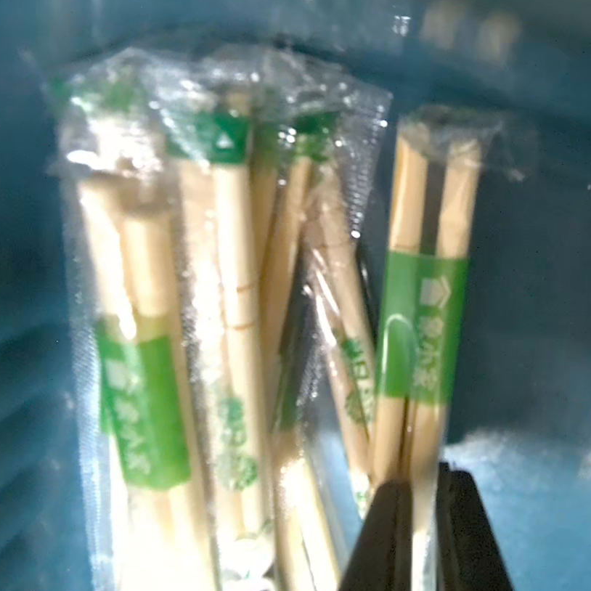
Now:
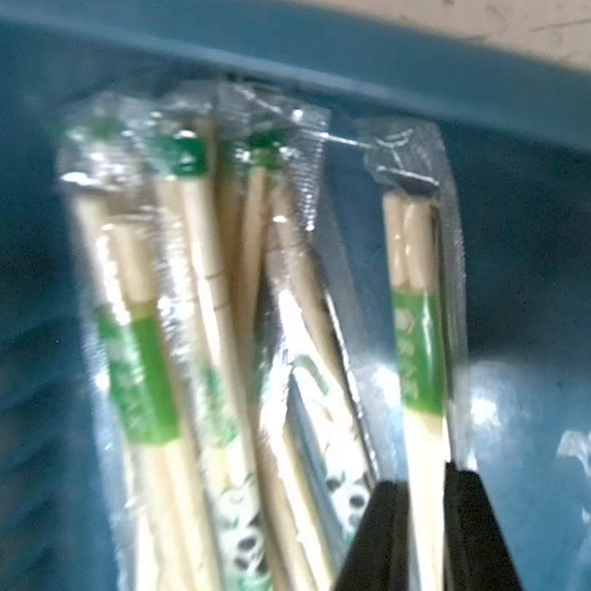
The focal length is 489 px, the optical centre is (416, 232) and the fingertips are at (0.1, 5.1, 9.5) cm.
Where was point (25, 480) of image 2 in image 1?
out of view
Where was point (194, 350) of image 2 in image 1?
[214, 376]
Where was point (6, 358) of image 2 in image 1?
out of view
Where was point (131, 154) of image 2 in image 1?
[151, 132]
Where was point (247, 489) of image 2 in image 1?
[263, 537]
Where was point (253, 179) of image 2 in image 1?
[296, 172]
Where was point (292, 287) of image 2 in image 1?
[328, 303]
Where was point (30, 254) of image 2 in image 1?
[13, 249]
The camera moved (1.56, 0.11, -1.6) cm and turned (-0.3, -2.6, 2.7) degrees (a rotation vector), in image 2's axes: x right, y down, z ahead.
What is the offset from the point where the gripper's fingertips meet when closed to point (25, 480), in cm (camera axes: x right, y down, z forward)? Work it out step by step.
Same point in image 1: out of view, so can't triangulate
Depth ≈ 11.1 cm
Right of the camera ≈ -8.9 cm
Down from the camera ≈ 5.3 cm
Offset = (right, down, depth) - fingertips = (-8.9, 5.3, 11.1) - (0.1, 5.1, 9.5) = (-9.0, 0.2, 1.6) cm
Would closing now pinch that exact spot? no
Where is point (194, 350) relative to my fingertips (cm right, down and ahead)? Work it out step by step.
Same point in image 1: (214, 376)
Lens distortion: small
Without the rotation = (214, 376) rotated by (0.3, 2.6, -2.7) degrees = (247, 379)
Shift in x = 247 - 194 = 53 px
Pixels from centre = 247 - 416 = -169 px
Depth = (focal length × move right - pixels from centre × move ahead) / shift = (489 × 1.56 - (-169) × (-1.6)) / 53 = (762.84 - 270.4) / 53 = 492.44 / 53 = 9.3 cm
Right of the camera = (x - centre x) × depth / focal length = (194 - 416) × 9.3 / 489 = -4.2 cm
Down from the camera = (y - centre y) × depth / focal length = (350 - 232) × 9.3 / 489 = 2.2 cm
Offset = (right, down, depth) - fingertips = (-4.2, 2.2, 9.3) - (0.1, 5.1, 9.5) = (-4.3, -2.9, -0.2) cm
Would closing now pinch that exact spot? no
